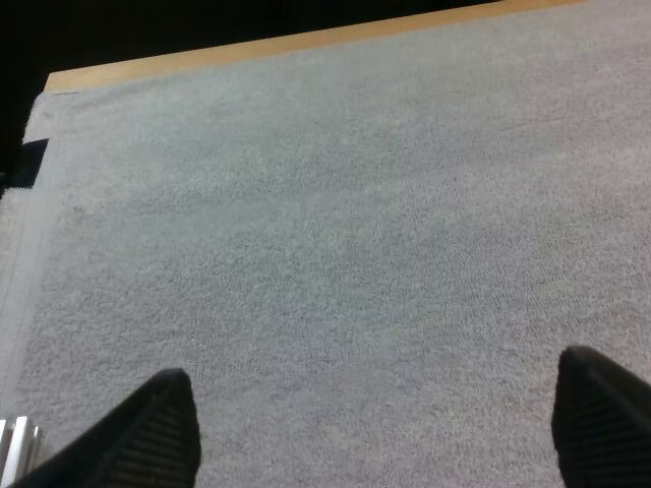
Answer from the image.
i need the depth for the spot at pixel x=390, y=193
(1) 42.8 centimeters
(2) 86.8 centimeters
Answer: (1)
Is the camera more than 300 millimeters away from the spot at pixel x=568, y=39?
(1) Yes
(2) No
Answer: (1)
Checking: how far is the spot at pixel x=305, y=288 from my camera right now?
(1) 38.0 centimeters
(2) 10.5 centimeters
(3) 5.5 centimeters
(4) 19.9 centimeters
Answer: (1)
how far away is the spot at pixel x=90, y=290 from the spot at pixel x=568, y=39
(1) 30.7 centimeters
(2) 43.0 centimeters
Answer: (2)
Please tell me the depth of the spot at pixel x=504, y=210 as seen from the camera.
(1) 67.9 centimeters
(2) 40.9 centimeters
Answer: (2)
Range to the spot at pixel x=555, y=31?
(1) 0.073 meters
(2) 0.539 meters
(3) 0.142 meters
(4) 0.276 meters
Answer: (2)
